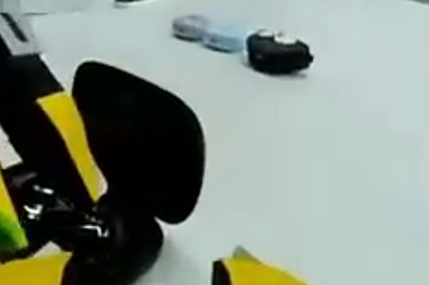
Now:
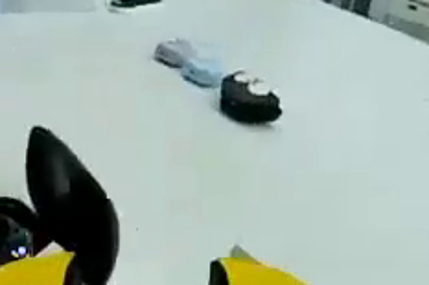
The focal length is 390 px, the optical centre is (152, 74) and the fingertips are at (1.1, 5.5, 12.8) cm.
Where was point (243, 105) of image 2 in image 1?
[272, 57]
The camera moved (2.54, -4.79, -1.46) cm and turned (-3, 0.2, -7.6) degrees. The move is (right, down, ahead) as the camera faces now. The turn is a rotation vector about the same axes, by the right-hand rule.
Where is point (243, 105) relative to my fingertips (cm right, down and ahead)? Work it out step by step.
In image 1: (272, 57)
Lens distortion: small
Corrected for the turn = (272, 57) rotated by (3, -0.2, 7.6) degrees = (273, 53)
Parallax in y = 53 - 105 = -52 px
Pixels from centre = 53 - 74 = -21 px
Depth = (focal length * move down - pixels from centre * move ahead) / parallax = (390 * (-4.79) - (-21) * (-1.46)) / (-52) = (-1868.1 - 30.66) / (-52) = -1898.76 / (-52) = 36.5 cm
Right of the camera ≈ 8.8 cm
Down from the camera ≈ 3.0 cm
From the fingertips = (right, down, depth) - fingertips = (8.8, 3.0, 36.5) - (1.1, 5.5, 12.8) = (7.7, -2.5, 23.7) cm
Is that point where the fingertips would close? no
